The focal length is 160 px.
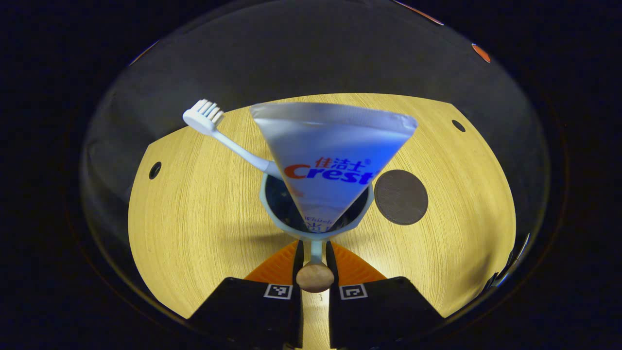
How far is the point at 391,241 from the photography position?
226 mm

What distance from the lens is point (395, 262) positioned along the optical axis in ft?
0.680

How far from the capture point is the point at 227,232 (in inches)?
9.96

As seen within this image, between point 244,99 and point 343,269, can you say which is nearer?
point 343,269

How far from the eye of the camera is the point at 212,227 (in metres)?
0.257

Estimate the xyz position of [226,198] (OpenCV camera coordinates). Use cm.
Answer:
(-17.5, 4.5, 28.5)

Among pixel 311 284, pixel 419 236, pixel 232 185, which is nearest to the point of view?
pixel 311 284

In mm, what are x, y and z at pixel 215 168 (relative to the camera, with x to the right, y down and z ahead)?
(-229, -28, 318)

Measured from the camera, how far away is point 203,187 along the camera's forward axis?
298 mm

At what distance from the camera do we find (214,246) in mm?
238

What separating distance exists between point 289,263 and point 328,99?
400 millimetres

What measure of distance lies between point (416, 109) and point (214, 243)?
0.673 m

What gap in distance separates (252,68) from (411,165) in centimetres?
41.2

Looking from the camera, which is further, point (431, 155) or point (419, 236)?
point (431, 155)

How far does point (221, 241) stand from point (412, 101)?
0.672 metres

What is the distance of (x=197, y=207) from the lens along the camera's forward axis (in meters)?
0.278

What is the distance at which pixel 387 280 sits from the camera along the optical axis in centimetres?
6.2

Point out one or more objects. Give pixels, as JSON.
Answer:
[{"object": "cup", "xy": [281, 218]}]
